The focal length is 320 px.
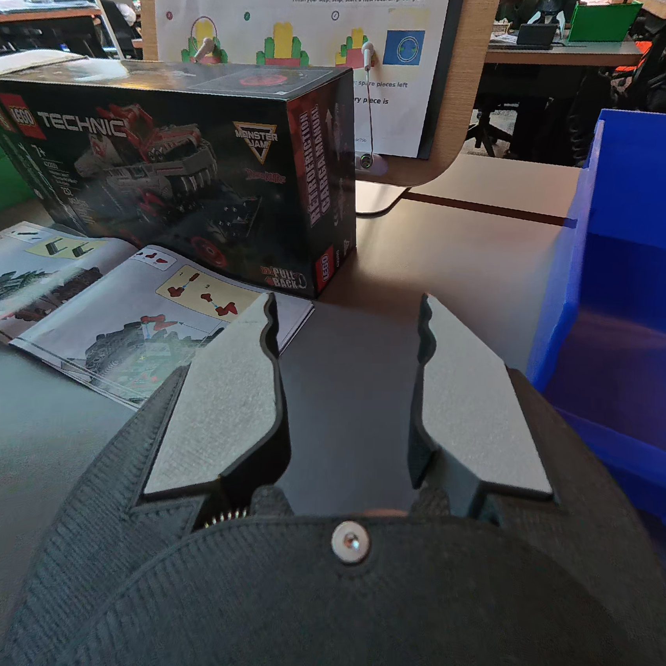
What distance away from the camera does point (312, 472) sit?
17.4cm

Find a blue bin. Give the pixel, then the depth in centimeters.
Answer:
(645, 274), 25.7 centimeters

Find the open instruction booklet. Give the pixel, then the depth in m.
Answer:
(95, 307), 0.257 m

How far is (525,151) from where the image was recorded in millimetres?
1648

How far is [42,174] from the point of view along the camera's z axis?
30.8cm

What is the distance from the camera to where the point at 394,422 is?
0.189m

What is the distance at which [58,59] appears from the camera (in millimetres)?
286

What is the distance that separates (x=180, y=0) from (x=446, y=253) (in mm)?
352

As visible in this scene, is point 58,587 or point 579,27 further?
point 579,27

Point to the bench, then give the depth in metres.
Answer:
[462, 245], 0.305 metres

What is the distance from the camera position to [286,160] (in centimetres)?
18.5

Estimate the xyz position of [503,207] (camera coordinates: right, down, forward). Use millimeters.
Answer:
(200, -146, 351)

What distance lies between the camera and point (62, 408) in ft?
0.702

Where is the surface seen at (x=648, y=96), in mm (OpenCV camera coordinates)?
(1517, -1134, 1392)

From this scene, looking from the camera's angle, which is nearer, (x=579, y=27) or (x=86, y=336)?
(x=86, y=336)

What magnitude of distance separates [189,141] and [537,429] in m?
0.241

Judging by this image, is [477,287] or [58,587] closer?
[58,587]

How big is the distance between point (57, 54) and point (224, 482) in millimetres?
430

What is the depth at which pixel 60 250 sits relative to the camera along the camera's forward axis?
1.093 feet

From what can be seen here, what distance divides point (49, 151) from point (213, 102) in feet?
0.626
